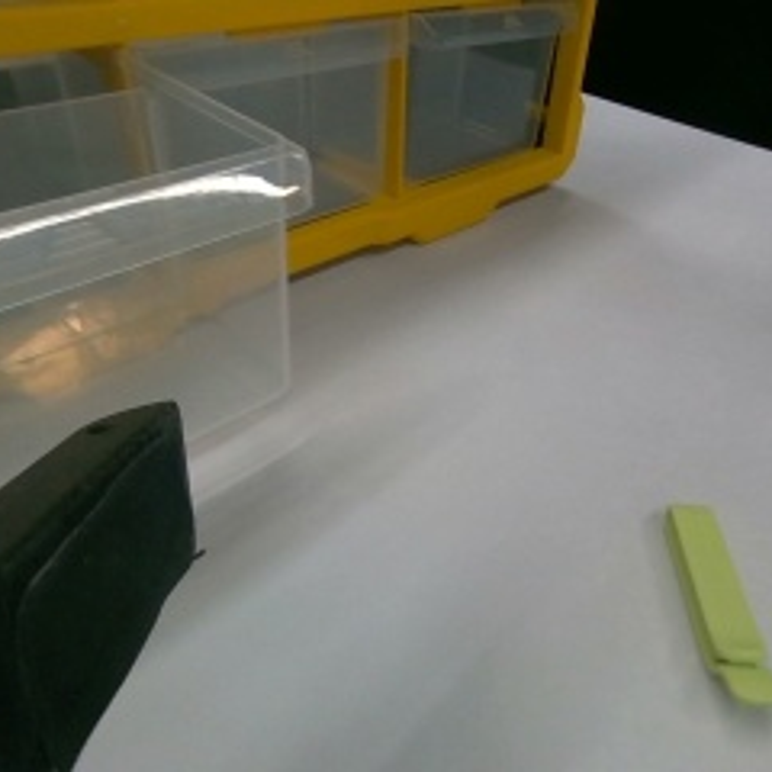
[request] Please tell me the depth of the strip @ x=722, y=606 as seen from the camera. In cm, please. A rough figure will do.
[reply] Roughly 19cm.
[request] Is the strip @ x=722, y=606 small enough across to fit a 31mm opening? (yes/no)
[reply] Yes
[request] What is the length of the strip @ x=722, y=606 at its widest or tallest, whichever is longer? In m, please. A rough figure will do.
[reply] I make the strip @ x=722, y=606 about 0.06m.
